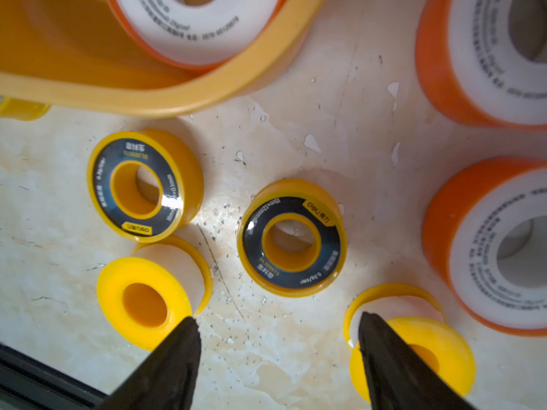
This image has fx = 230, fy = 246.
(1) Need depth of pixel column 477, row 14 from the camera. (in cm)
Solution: ~7.3 cm
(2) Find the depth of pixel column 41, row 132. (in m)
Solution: ~0.141 m
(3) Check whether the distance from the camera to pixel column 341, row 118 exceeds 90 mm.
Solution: yes
